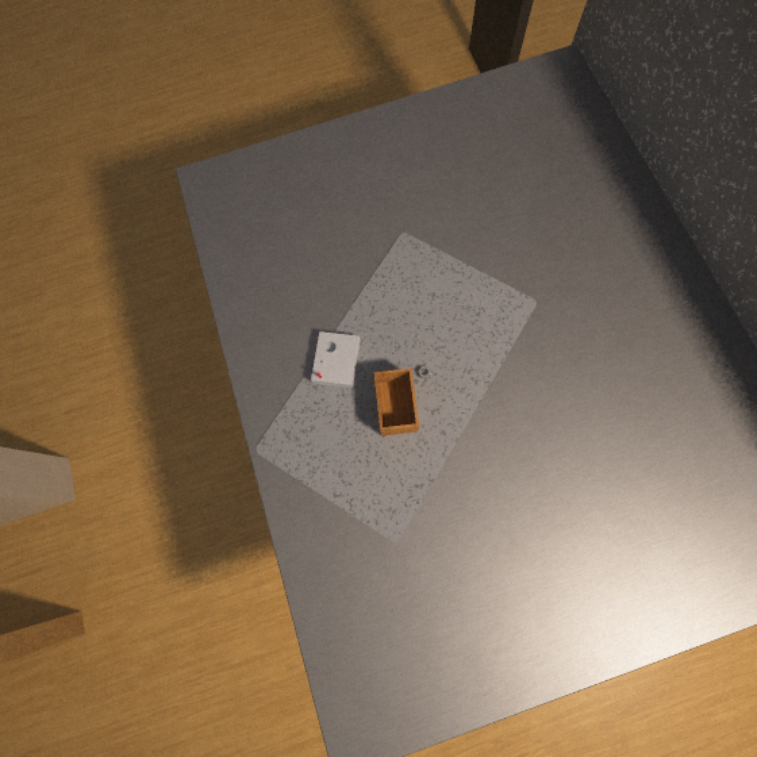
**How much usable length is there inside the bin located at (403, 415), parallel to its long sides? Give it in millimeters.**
90 millimetres

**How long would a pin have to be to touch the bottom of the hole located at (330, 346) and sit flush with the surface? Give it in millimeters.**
15 millimetres

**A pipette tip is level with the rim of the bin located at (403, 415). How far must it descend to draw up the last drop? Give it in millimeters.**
53 millimetres

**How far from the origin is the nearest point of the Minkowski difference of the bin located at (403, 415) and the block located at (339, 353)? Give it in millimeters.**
39 millimetres

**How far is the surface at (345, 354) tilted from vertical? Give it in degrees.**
90°

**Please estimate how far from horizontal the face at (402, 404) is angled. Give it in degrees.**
0°

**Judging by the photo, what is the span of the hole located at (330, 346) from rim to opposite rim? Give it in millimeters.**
20 millimetres

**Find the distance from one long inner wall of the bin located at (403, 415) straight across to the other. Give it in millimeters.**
54 millimetres

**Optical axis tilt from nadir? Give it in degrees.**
16°

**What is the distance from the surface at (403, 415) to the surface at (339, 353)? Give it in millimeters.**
157 millimetres

